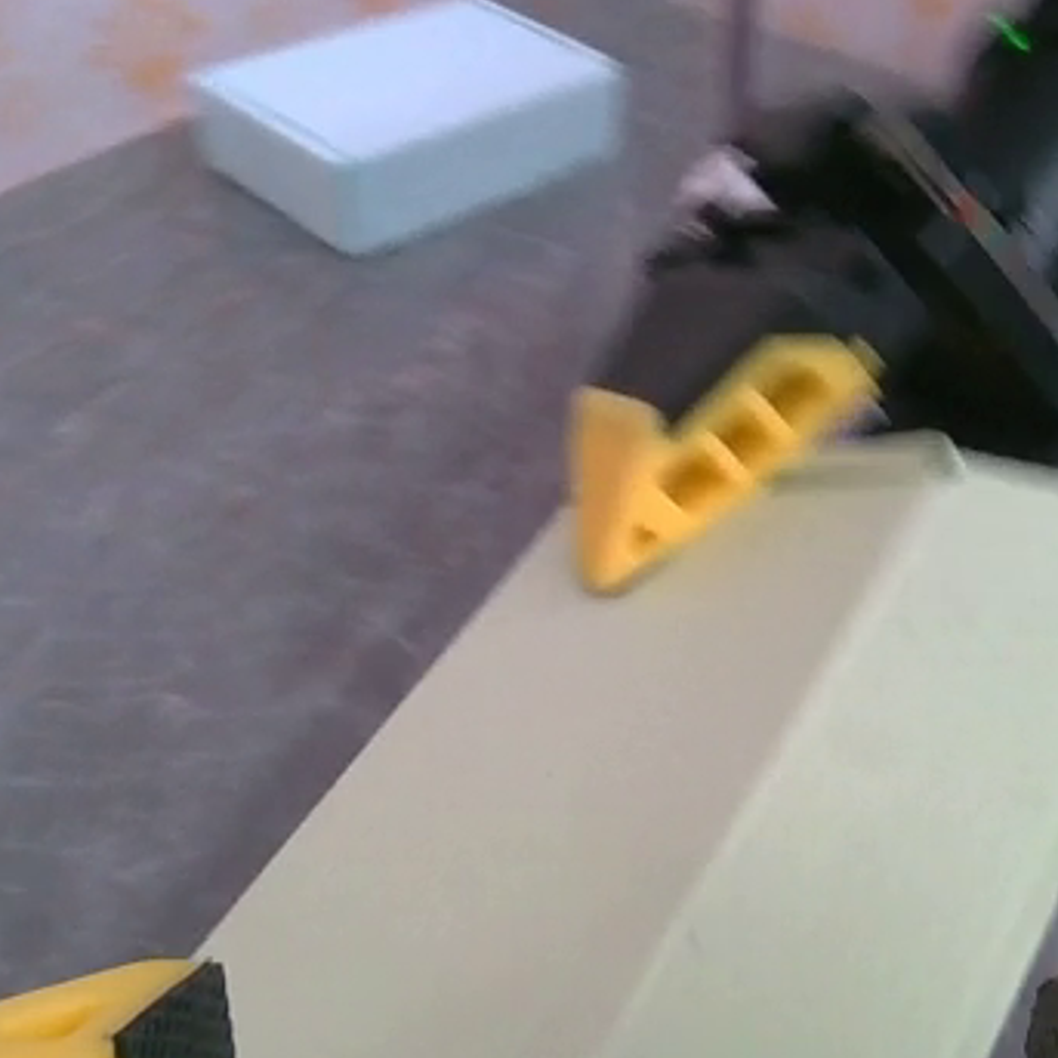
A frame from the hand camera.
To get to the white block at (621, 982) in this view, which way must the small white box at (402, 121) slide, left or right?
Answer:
right
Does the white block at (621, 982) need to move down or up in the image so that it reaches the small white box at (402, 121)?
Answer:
up
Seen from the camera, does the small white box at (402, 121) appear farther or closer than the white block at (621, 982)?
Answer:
farther
